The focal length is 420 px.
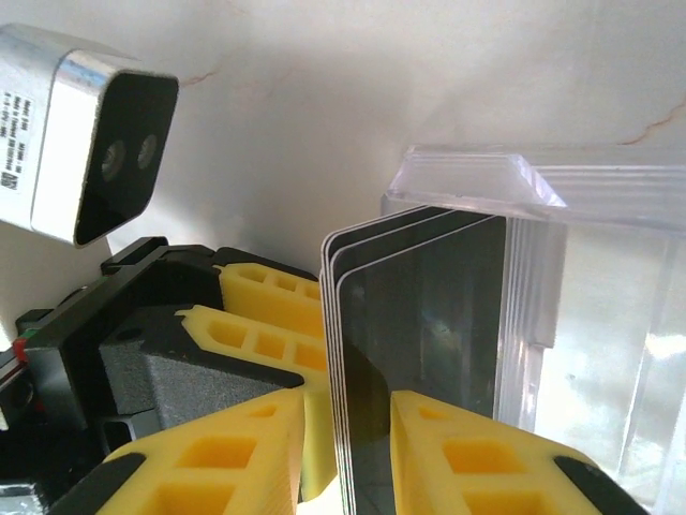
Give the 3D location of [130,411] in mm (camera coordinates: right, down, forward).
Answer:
(-52, 38, 104)

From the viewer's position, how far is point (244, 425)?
0.237 ft

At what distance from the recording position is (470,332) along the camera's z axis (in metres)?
0.11

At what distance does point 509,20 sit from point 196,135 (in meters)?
0.13

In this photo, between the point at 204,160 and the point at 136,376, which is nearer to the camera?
the point at 136,376

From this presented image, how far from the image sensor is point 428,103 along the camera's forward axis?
119 millimetres

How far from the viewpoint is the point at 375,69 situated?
124mm

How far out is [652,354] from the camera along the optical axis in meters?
0.11

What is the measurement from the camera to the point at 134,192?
0.11 metres

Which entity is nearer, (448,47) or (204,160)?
(448,47)

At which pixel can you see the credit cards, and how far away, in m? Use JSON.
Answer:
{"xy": [423, 323], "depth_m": 0.098}

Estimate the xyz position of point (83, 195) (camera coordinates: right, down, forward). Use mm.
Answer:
(-56, -13, 91)

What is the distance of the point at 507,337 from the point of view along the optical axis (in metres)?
0.13

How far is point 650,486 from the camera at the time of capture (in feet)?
0.39

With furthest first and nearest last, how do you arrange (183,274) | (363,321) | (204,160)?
(204,160) → (183,274) → (363,321)

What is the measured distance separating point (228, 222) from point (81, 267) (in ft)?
0.21

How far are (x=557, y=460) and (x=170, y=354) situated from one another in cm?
7.9
